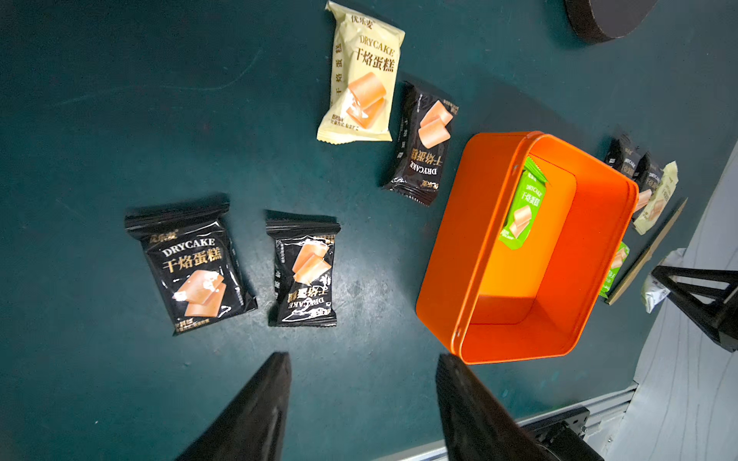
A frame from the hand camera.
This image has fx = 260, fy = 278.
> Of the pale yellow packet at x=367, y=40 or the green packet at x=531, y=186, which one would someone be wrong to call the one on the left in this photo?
the green packet
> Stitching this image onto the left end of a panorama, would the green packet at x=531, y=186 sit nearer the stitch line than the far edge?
yes
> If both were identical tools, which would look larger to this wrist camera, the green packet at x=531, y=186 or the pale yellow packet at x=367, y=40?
the pale yellow packet
